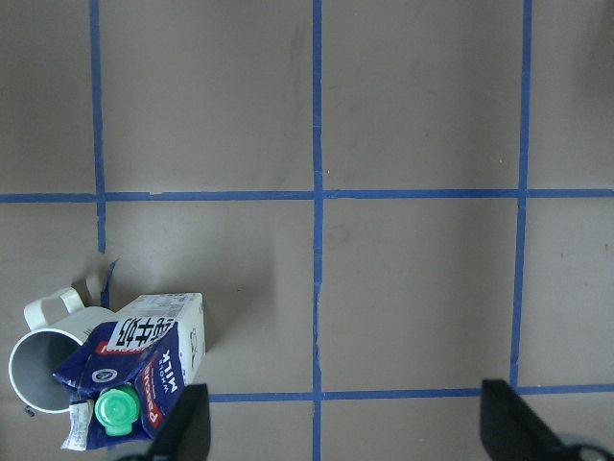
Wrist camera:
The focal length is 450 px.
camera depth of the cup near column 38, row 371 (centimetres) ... 45.0
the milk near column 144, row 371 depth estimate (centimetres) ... 33.9
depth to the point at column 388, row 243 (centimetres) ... 51.7
